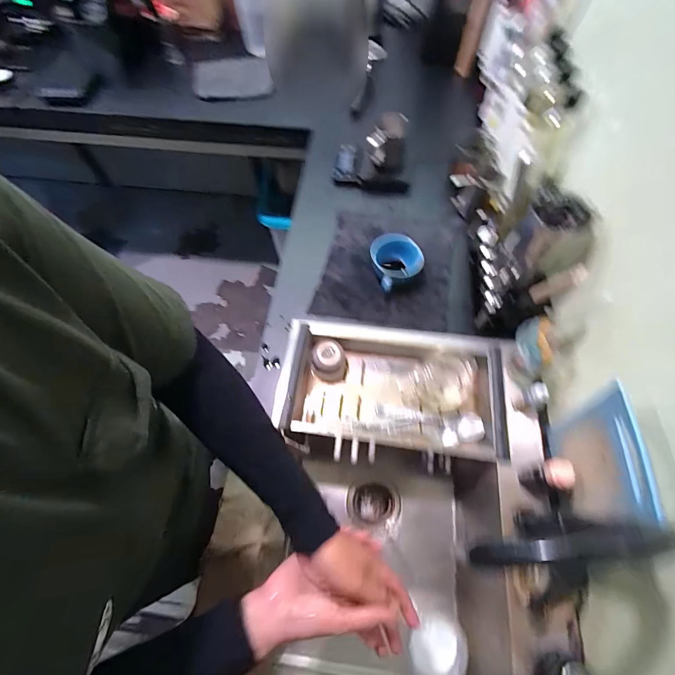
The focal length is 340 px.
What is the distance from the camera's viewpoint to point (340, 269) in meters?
0.736

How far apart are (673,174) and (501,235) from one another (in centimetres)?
24.9

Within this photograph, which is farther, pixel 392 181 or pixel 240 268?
pixel 240 268

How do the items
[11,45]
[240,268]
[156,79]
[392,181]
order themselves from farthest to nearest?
[240,268], [11,45], [156,79], [392,181]

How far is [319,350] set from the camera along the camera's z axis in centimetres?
64.7

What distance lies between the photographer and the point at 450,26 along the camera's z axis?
3.599ft

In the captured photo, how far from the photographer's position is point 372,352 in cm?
68.8

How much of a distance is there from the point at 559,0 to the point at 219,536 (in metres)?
1.115

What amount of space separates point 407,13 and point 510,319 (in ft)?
3.759

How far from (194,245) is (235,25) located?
118.7 centimetres

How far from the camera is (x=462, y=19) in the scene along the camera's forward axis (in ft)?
3.517

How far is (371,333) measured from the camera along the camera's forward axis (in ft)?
2.138

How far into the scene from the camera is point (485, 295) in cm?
62.6

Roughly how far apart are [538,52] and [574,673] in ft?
3.203

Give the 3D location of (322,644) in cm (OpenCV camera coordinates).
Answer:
(-2.6, 53.7, 60.0)

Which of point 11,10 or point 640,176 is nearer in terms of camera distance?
point 640,176

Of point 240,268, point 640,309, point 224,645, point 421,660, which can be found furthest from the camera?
point 240,268

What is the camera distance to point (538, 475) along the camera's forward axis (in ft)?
1.629

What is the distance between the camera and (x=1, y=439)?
18.1 centimetres

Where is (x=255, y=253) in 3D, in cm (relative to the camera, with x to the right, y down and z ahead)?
(-49.8, -51.4, 208.7)

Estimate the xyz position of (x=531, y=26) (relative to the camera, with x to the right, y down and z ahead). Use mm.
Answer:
(411, -660, 728)

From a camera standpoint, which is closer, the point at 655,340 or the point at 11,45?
the point at 655,340
